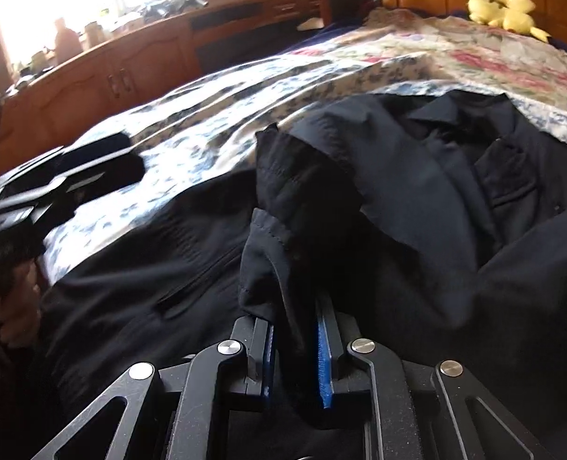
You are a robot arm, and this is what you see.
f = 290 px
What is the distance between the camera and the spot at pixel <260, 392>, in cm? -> 6.6
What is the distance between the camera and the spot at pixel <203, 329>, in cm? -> 17.0
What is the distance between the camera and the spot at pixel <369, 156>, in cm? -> 26.9
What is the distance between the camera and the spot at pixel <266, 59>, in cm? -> 79.0
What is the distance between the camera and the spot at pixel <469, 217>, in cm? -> 21.0
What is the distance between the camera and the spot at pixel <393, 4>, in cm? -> 126.5
